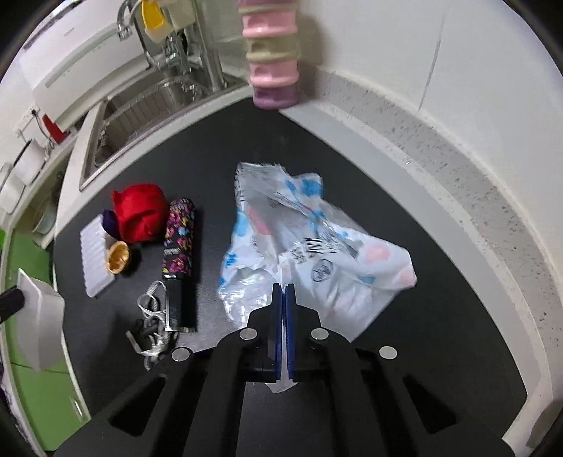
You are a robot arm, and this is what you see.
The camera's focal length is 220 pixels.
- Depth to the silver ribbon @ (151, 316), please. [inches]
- Approximately 6.5 inches.
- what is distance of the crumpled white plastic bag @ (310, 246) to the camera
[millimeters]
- Roughly 140 millimeters.
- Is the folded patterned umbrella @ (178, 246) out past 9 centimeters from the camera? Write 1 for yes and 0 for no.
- 1
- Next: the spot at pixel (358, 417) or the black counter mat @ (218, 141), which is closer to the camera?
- The spot at pixel (358, 417) is nearer the lens.
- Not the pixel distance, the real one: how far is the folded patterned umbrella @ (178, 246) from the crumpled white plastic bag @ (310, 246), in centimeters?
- Roughly 11.5 centimeters.
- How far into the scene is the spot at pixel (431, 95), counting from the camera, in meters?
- That's 0.151 meters.
